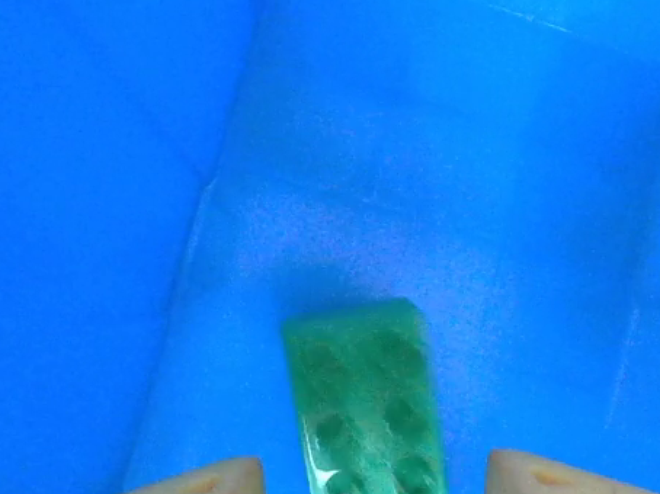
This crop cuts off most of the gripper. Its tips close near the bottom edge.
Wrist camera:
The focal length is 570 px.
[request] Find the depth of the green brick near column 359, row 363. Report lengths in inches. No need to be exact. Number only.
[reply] 5
